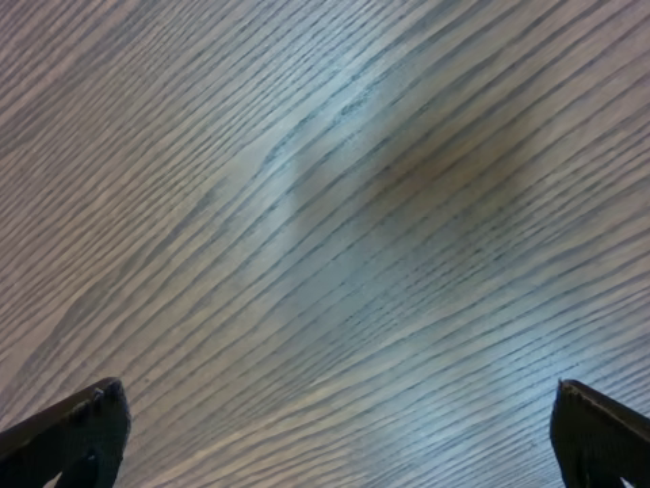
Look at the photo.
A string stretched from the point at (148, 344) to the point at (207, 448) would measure 8 cm.
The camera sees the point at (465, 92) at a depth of 20 cm.
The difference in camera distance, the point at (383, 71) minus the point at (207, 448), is -8 cm.
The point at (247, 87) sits 21 cm from the camera.
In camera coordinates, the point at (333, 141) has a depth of 21 cm.
